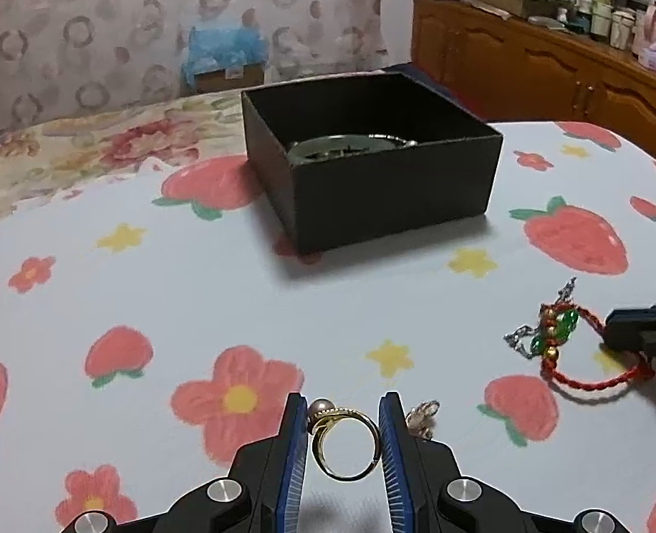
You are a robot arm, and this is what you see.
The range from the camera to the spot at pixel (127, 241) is 0.256 meters.
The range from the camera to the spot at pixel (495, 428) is 0.160 meters.
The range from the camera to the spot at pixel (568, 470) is 0.142 meters.
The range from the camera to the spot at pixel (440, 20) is 1.869 meters.
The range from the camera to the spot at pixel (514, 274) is 0.230 meters.
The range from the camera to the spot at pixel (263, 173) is 0.281 meters.
